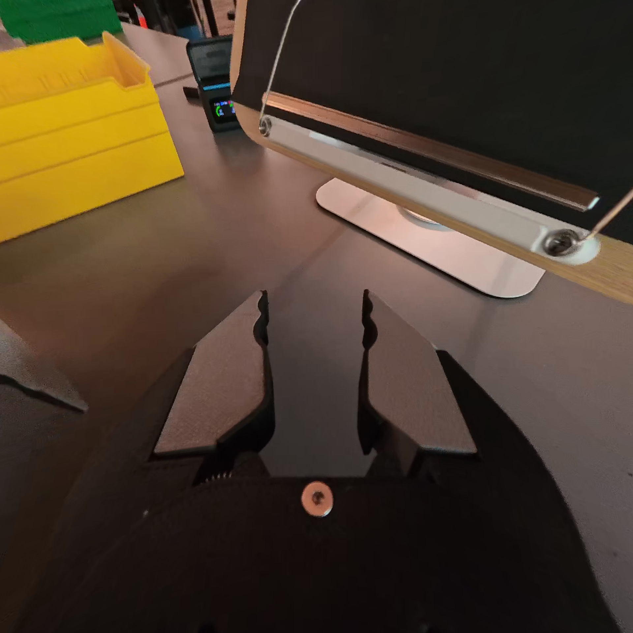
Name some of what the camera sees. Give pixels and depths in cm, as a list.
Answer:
- dark table (171, 274): 24.4 cm
- monitor stand (428, 240): 24.5 cm
- yellow bin (78, 137): 25.5 cm

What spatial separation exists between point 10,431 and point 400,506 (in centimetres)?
24.9

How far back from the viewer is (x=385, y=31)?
0.475 feet

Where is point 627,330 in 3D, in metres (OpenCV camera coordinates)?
(0.221, 0.010, 0.188)

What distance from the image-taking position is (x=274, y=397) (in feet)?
0.576

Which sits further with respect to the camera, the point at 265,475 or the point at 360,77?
the point at 360,77

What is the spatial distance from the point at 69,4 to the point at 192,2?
3459 millimetres

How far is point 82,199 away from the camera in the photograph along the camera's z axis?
292mm

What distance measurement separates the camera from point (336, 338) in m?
0.198

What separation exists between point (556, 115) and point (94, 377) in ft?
0.996

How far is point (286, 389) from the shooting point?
17.8cm

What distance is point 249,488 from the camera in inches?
2.01

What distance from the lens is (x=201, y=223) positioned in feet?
0.930

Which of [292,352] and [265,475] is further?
[292,352]

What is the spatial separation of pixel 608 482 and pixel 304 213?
0.296 meters

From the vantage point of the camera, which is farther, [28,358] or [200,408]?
[28,358]

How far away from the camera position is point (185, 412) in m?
0.070

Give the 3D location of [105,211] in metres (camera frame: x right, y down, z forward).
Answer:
(-0.241, -0.120, 0.304)
